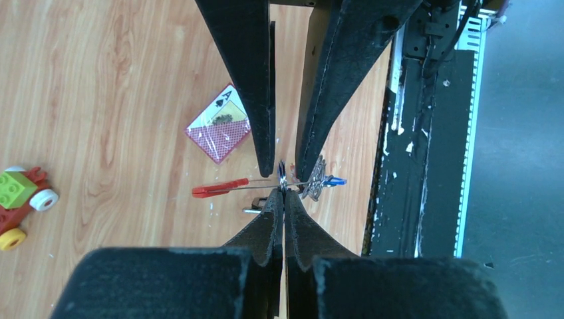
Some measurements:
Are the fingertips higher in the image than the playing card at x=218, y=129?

No.

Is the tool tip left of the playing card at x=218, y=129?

No

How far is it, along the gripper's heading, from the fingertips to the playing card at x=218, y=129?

The playing card at x=218, y=129 is 7.3 in ahead.

